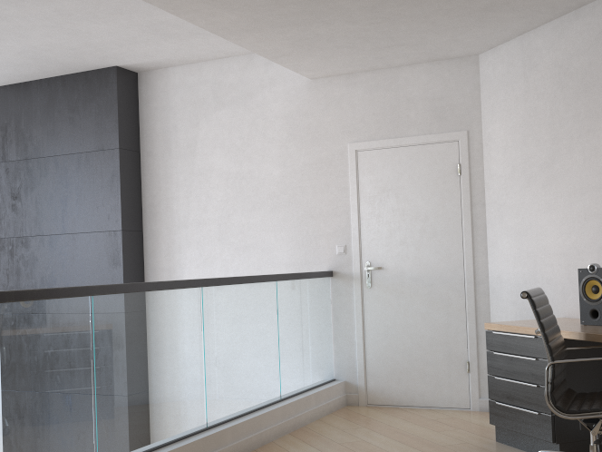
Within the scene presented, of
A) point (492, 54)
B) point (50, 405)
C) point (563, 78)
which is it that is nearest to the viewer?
point (50, 405)

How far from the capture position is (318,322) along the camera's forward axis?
250 inches

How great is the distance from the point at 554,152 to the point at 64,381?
3453 mm

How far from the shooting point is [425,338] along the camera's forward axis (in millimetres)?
6279

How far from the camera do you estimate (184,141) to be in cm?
726

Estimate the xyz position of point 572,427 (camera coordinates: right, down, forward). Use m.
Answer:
(1.53, 1.13, 4.53)

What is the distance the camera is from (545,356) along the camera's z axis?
453cm

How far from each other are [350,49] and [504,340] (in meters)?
2.36

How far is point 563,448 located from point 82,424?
263cm

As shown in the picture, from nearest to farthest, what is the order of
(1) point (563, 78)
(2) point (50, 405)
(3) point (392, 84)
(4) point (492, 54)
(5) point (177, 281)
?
(2) point (50, 405) → (5) point (177, 281) → (1) point (563, 78) → (4) point (492, 54) → (3) point (392, 84)

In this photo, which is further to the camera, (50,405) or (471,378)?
(471,378)

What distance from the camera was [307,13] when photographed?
4.97m

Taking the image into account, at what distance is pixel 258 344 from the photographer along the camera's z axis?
542 centimetres

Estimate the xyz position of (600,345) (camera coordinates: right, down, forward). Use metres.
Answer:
(1.71, 0.68, 4.63)

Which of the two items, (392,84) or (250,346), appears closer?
(250,346)

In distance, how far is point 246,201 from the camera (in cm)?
698

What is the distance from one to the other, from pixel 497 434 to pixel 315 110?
3034mm

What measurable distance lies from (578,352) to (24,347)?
3.00 metres

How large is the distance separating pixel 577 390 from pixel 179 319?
2.29 metres

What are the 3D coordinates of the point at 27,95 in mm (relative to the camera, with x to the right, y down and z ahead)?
(-2603, -1238, 7630)

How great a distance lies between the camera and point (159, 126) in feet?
24.2

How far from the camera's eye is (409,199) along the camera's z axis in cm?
637

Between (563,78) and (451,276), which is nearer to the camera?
(563,78)
